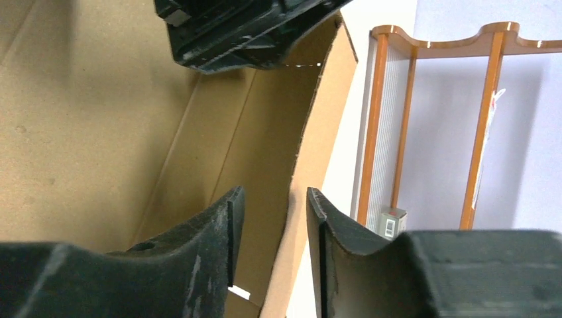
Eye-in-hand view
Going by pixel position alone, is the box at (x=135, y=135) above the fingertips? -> Yep
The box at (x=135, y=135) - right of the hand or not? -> Nope
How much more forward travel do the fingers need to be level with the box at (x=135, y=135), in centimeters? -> 4.3 cm
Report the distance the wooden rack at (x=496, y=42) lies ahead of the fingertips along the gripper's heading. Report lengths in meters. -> 0.266 m
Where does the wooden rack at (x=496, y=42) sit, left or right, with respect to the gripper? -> Right
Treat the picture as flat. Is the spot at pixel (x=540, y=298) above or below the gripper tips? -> Below
